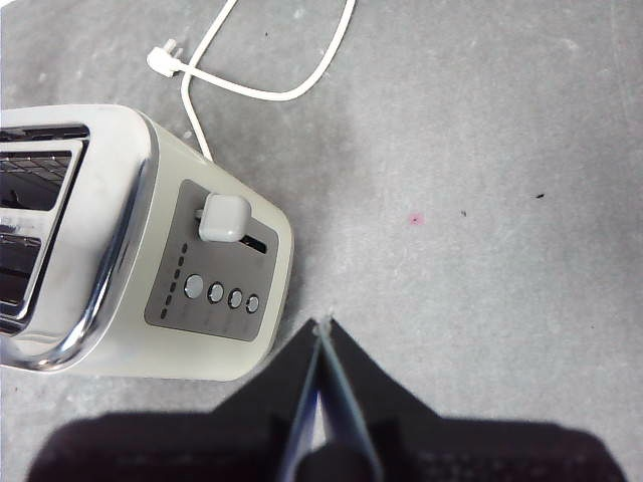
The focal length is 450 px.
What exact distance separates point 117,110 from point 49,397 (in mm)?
343

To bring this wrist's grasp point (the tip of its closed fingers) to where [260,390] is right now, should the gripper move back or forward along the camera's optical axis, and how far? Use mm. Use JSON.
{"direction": "back", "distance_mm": 46}

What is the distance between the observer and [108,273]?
8.77 inches

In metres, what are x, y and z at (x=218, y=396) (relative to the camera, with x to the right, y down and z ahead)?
(-0.092, 0.130, 0.378)

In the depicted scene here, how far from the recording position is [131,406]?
41.0 cm

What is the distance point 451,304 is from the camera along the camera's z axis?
1.061 ft

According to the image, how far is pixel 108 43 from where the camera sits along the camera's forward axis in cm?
58.8

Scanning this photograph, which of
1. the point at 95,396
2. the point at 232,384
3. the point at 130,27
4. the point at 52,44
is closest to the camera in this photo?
the point at 232,384

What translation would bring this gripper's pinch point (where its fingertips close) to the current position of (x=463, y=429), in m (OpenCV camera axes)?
(0.017, -0.002, -0.076)

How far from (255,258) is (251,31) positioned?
0.295 metres

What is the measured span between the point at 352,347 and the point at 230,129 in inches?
15.29

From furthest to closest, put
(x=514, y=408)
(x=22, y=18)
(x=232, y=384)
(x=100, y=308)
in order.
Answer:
(x=22, y=18), (x=232, y=384), (x=514, y=408), (x=100, y=308)

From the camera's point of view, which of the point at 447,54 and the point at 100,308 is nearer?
the point at 100,308

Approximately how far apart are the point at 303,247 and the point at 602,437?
9.57 inches

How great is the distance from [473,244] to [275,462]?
0.953 feet

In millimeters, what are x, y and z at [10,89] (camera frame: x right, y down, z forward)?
(-460, -217, 653)

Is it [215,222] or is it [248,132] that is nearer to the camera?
[215,222]

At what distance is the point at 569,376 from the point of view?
283 millimetres

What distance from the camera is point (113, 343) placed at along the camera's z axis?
22.6cm

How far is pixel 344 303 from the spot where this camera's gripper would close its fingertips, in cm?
22.4

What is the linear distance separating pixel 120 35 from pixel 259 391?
0.628 metres

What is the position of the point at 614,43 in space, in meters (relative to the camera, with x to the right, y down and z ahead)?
(0.208, -0.144, 0.331)

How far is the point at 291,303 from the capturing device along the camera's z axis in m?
0.374

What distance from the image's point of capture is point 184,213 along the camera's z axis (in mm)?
255

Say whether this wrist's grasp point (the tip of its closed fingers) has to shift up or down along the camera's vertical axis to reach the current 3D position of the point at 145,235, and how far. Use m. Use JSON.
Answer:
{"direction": "up", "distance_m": 0.028}

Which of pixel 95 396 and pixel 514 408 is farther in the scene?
pixel 95 396

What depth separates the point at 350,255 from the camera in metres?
0.366
